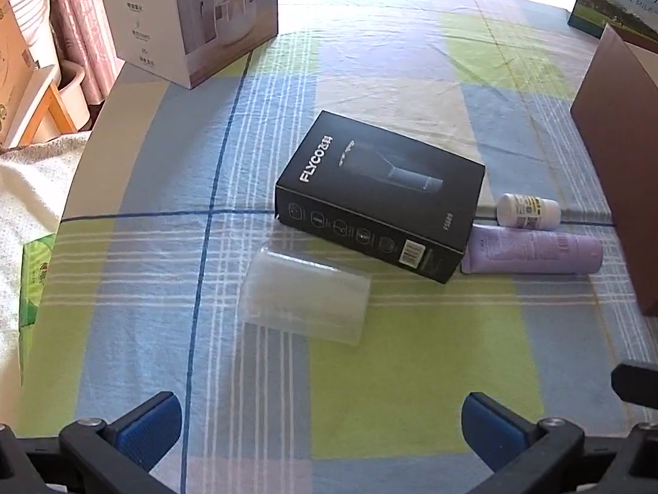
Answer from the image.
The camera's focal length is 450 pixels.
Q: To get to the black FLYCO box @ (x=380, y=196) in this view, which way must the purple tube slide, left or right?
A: left
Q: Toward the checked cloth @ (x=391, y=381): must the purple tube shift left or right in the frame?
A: left
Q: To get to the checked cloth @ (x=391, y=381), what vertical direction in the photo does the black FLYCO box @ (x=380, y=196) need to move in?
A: down
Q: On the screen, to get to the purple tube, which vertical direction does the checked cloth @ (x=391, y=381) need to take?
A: up
